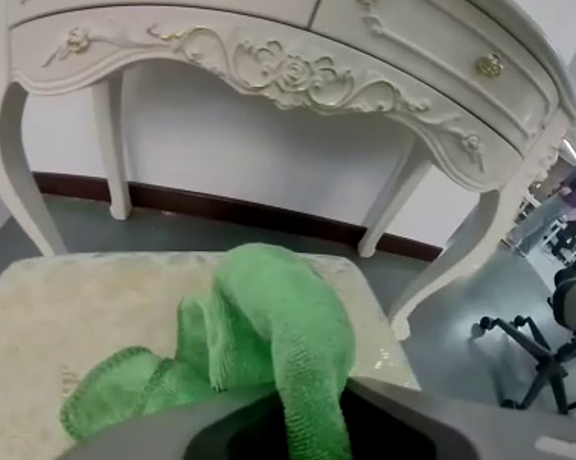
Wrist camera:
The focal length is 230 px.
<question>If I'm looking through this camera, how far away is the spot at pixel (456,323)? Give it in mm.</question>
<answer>796 mm from the camera.</answer>
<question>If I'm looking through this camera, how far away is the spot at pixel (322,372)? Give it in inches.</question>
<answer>3.1 in, roughly.</answer>
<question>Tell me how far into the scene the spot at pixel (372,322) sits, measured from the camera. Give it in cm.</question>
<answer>I'd say 17.6 cm.</answer>
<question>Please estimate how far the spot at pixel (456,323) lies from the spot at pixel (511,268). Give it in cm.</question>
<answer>It comes to 130.3 cm.</answer>
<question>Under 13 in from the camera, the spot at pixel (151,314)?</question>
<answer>Yes</answer>
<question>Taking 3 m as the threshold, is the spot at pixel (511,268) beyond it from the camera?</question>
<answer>No</answer>
